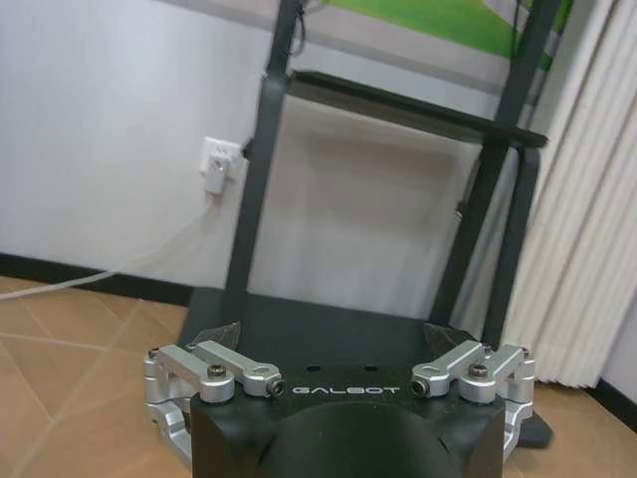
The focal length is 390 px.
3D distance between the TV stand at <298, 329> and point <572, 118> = 0.763 m
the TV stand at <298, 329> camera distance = 0.861 m
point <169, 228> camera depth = 0.960 m
